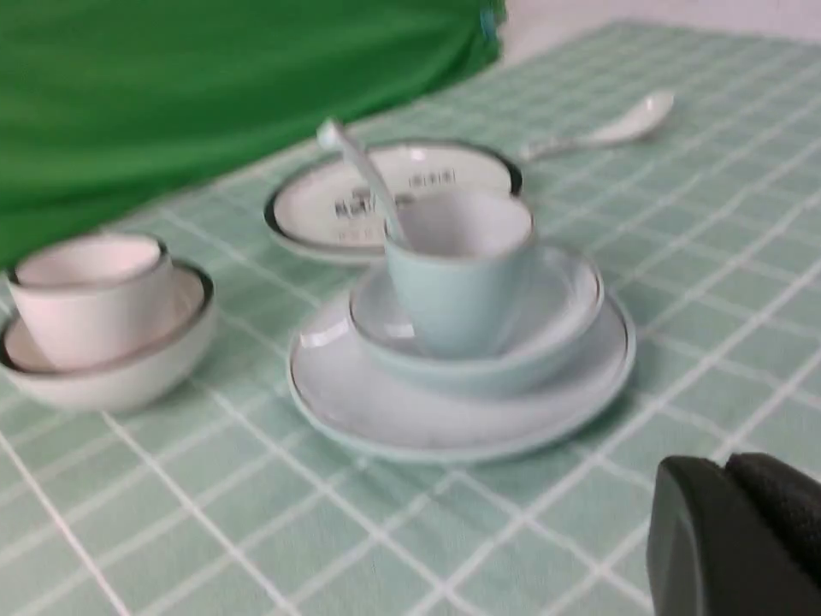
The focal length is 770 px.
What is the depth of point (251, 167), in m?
0.69
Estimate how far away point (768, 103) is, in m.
0.68
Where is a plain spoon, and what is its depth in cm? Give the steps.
Pixel: (645, 116)
Endpoints: (543, 157), (673, 104)
Size in pixels = sqrt((673 - 543)^2 + (157 - 104)^2) = 140 px
Real size ≈ 11.2 cm
Distance from the camera = focal length * real size / size in pixels = 770 * 11.2 / 140 = 61.6 cm
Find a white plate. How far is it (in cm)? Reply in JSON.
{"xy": [401, 422], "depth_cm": 37.2}
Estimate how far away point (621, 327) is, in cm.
40.0
